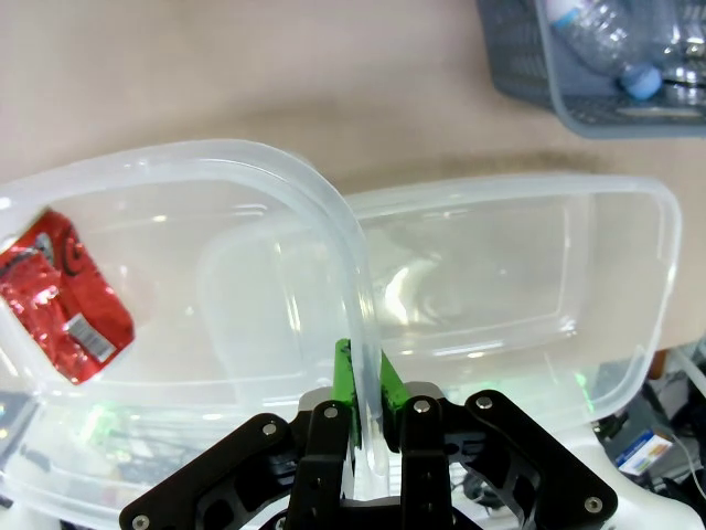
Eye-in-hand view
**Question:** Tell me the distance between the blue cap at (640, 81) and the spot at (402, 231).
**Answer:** 230 mm

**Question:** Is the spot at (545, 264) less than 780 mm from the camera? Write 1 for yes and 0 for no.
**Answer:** 1

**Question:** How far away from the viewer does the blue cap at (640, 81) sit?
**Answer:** 221 mm

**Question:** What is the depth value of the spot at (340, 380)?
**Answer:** 130 mm

